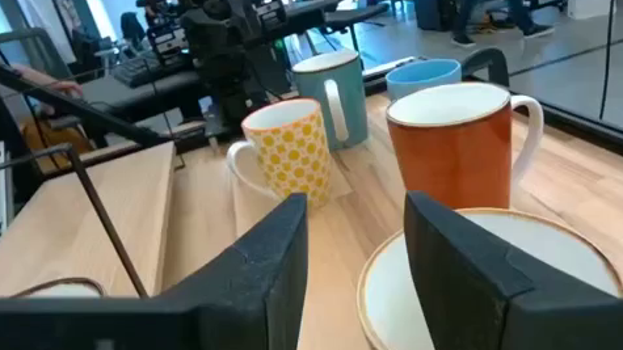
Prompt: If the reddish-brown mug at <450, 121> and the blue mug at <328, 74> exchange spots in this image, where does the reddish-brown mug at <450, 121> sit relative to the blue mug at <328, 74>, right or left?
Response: left

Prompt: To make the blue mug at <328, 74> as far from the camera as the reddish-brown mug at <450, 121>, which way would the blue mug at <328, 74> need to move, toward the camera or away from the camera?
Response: toward the camera

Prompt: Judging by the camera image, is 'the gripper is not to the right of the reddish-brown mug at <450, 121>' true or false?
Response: true

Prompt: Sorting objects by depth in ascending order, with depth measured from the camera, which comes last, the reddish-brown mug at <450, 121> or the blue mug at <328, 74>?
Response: the blue mug

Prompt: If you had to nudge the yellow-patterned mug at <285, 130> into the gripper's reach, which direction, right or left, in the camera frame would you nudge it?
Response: right

